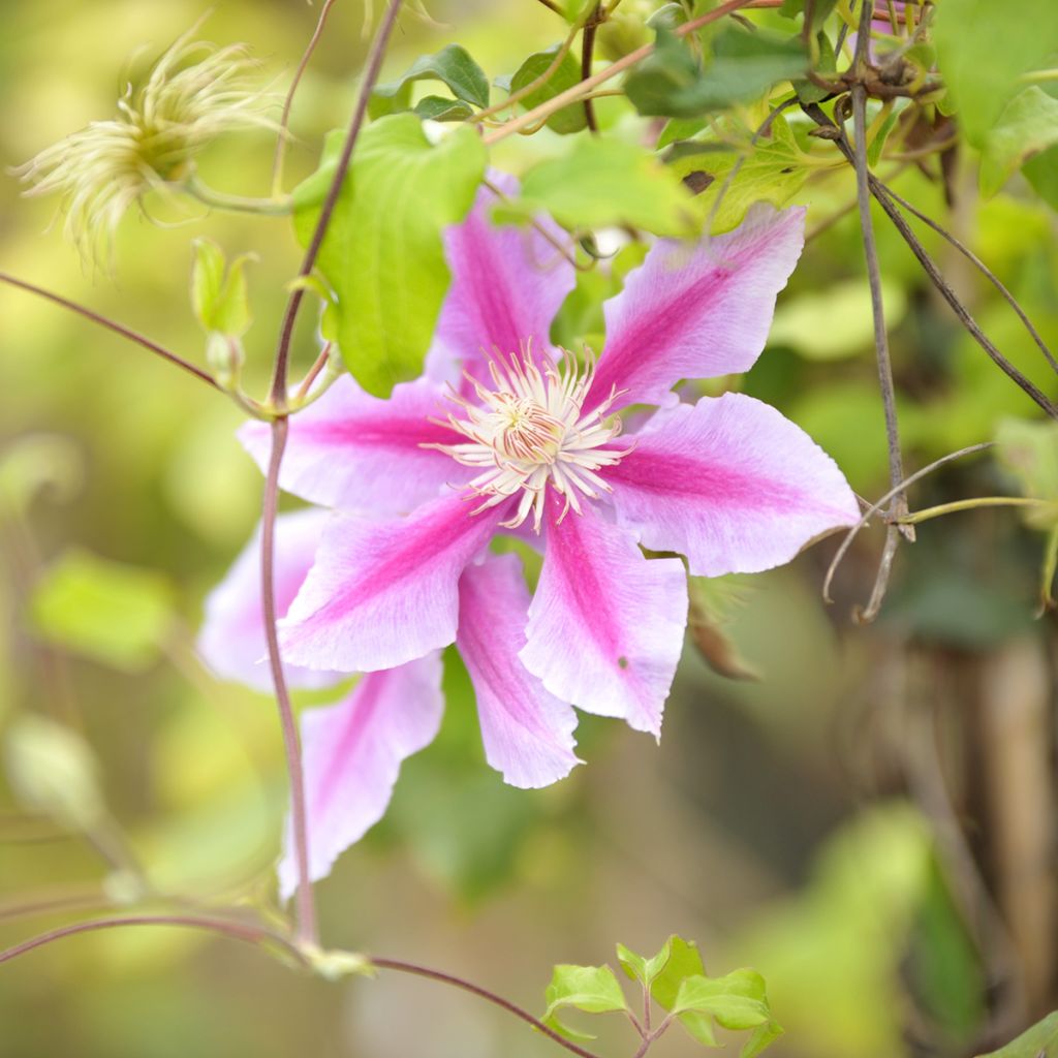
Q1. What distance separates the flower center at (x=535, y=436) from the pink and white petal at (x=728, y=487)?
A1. 42 millimetres

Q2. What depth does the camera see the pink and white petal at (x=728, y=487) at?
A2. 316 millimetres

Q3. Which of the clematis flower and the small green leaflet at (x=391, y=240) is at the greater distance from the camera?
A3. the clematis flower

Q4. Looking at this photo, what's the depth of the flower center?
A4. 338 millimetres

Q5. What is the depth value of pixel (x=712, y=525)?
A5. 317 millimetres

